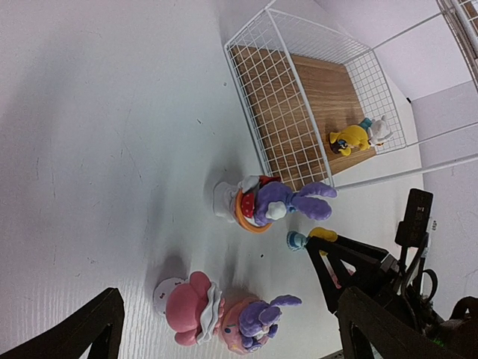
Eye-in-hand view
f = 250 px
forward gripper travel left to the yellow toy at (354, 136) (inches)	9.6
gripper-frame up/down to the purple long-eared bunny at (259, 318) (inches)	3.8 down
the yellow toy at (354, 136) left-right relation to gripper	right
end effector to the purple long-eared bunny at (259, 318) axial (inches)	2.2
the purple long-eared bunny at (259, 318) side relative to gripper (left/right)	right
